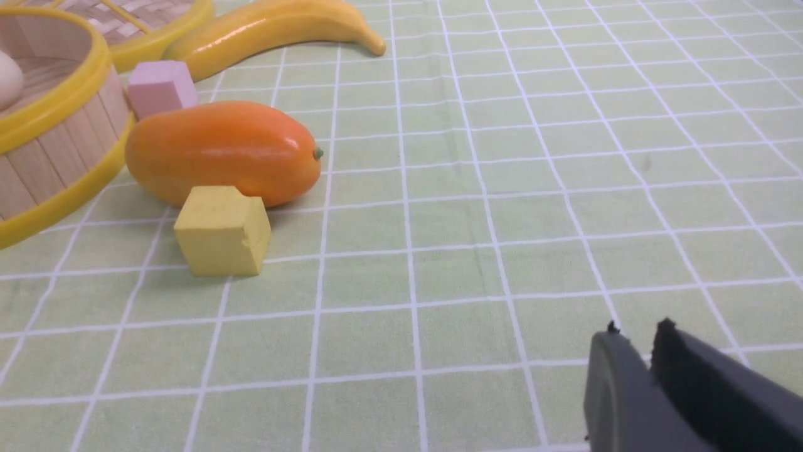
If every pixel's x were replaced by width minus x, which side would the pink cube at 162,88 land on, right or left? Right.
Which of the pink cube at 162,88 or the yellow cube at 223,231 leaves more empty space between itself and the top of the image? The yellow cube.
